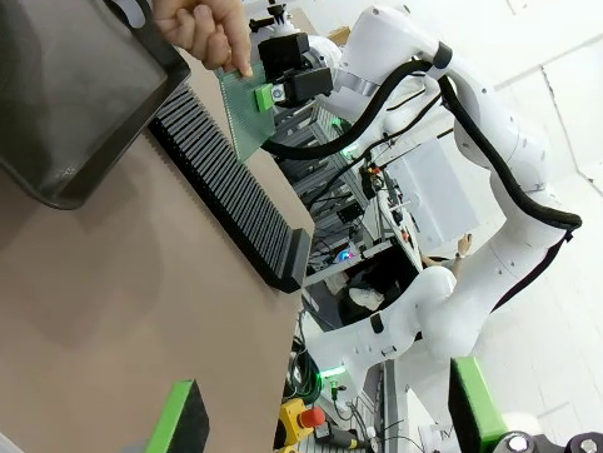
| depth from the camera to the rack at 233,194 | 30.6 in |
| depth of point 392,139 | 95.2 in |
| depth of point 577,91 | 143.8 in |
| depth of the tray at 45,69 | 17.1 in |
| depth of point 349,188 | 101.1 in |
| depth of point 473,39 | 140.8 in |
